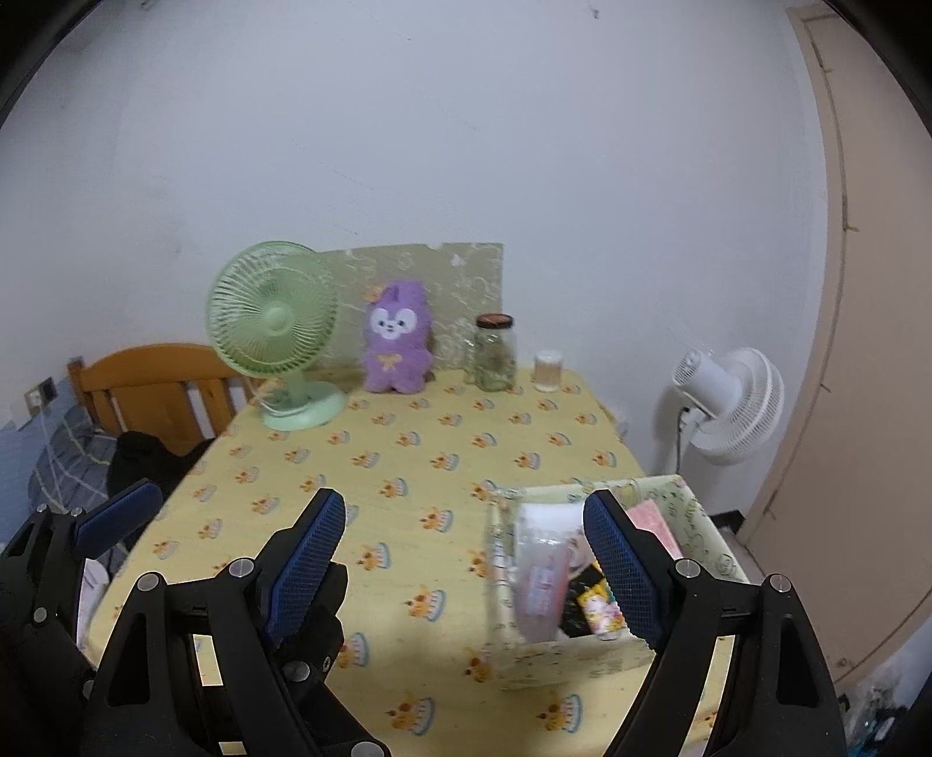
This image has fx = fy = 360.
Please say whether the purple plush bunny is too wide for gripper fingers that open to 20 centimeters.
Answer:
no
Toward the white floor fan: does the patterned bin at pixel (x=519, y=663) go closer to the camera or farther from the camera?
Answer:
farther
Compared with the white floor fan, is the purple plush bunny further right or left in the photo?
Answer:
left
Is the patterned bin at pixel (x=519, y=663) to the right of the white floor fan or to the left of it, in the image?
Answer:
left
The patterned bin at pixel (x=519, y=663) remains still. In the picture, must the purple plush bunny travel down or up to get to it?
Answer:
down
Looking from the patterned bin at pixel (x=519, y=663) in the image, is the white floor fan up or down?
Answer:
up
Is the purple plush bunny supposed to come closer to the camera or go farther from the camera to get to the patterned bin at pixel (x=519, y=663)?
Answer:
closer
